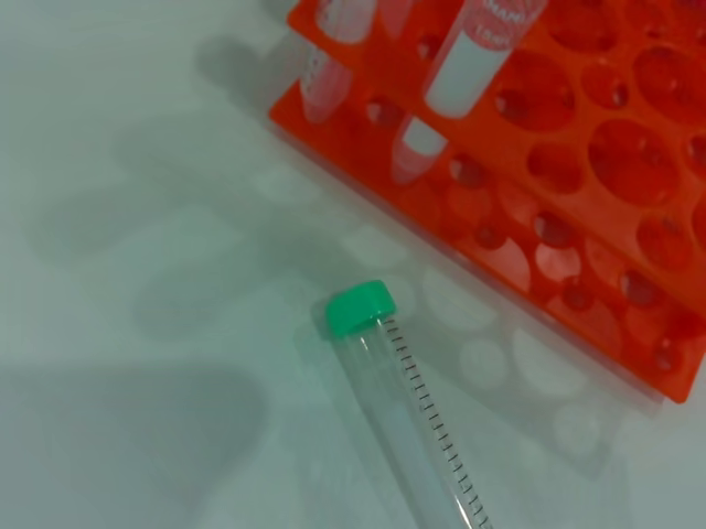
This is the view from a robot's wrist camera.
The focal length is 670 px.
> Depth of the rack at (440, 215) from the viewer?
approximately 0.227 metres
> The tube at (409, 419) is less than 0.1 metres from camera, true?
no
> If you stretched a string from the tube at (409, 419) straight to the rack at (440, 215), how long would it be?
approximately 0.069 metres
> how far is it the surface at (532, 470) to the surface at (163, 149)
approximately 0.156 metres
